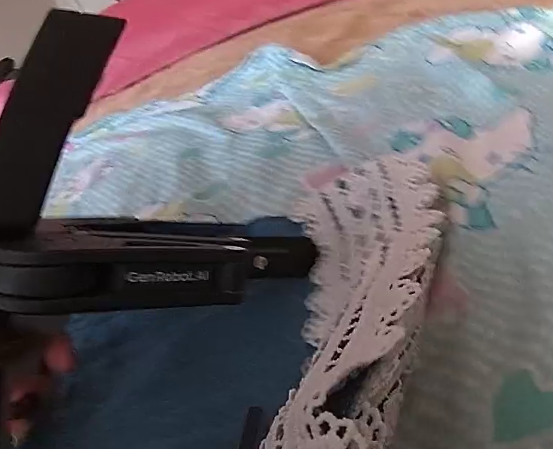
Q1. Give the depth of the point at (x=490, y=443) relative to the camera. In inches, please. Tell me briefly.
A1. The estimated depth of the point at (x=490, y=443) from the camera is 4.5 inches.

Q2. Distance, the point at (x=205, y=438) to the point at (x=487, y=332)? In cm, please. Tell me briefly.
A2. The distance from the point at (x=205, y=438) to the point at (x=487, y=332) is 10.7 centimetres.

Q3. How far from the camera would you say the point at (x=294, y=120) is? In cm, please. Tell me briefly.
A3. The distance between the lens and the point at (x=294, y=120) is 36.0 centimetres.

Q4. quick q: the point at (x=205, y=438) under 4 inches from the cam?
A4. no

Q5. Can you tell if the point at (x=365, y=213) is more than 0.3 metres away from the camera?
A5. no

